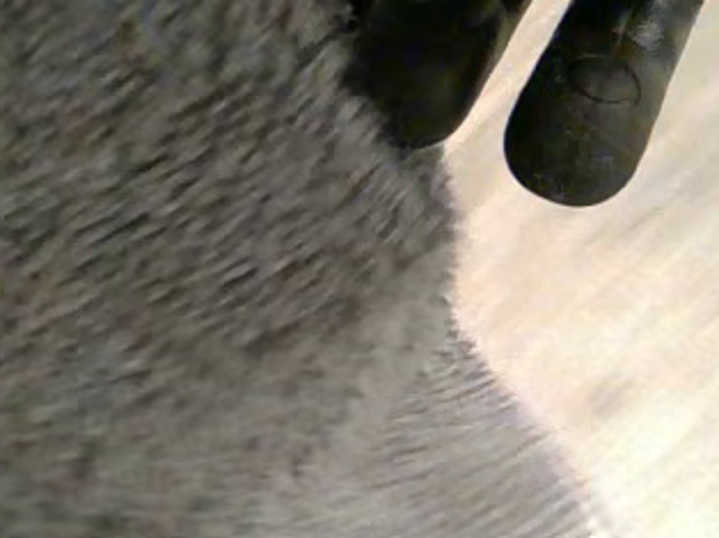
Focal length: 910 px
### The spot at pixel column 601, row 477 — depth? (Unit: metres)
I'd estimate 0.638 metres.

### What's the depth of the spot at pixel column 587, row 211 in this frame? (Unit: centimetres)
It's 63.2 centimetres away.

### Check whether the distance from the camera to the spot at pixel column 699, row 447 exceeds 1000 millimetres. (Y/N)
N

